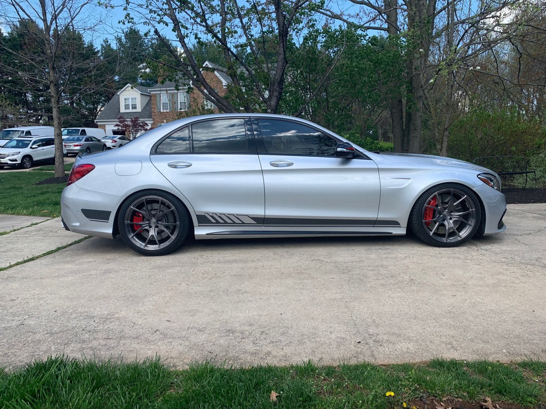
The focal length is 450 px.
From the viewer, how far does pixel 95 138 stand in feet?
103

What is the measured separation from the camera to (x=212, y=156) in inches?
207

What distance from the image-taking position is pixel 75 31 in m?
13.3

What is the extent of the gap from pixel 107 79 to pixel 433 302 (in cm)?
1340

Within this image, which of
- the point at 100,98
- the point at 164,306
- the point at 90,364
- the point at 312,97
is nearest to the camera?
the point at 90,364

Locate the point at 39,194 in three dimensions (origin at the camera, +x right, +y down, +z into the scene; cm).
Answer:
(-613, -28, 1177)

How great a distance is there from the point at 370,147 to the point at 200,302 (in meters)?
8.75

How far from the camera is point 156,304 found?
370 centimetres

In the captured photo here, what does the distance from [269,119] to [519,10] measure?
22.3 ft

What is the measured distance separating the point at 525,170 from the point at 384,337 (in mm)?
8701

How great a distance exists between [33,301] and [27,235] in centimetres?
308

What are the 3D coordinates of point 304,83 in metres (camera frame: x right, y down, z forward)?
(0.72, -2.79, 10.35)

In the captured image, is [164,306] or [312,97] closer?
[164,306]

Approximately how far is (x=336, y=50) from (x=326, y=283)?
7.10 metres

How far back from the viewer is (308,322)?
10.9 ft

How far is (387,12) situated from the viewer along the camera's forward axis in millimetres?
12797

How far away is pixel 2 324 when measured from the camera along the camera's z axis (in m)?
3.34

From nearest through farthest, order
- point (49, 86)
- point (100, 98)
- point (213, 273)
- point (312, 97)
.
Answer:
1. point (213, 273)
2. point (312, 97)
3. point (49, 86)
4. point (100, 98)

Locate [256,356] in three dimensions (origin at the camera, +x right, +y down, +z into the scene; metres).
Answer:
(-0.11, 0.97, 2.86)

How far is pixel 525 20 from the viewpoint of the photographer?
8422 mm

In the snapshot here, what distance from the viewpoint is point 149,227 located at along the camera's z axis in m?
5.14

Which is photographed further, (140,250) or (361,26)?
(361,26)
